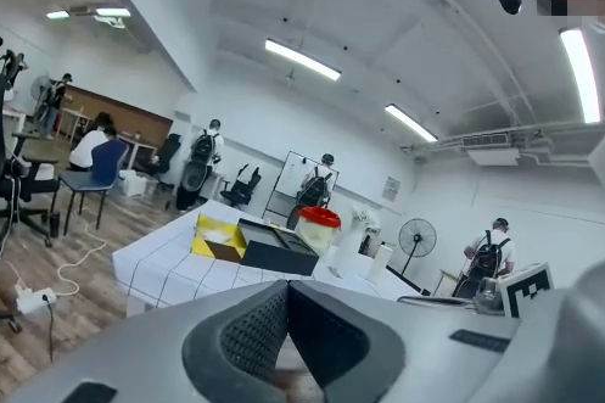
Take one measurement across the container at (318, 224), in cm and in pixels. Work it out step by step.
Physical size ≈ 17.7 cm
Edges: (298, 217), (334, 238)
Size in the image = √((334 - 298)² + (238 - 217)²) = 42 px
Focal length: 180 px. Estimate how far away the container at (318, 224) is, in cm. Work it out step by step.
Depth = focal length · physical size / size in the image = 180 · 17.7 / 42 = 75.9 cm
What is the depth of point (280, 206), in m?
3.922
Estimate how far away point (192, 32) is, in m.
2.183
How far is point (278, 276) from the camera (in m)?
0.511
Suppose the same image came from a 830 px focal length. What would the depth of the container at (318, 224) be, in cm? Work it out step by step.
Depth = focal length · physical size / size in the image = 830 · 17.7 / 42 = 349.8 cm
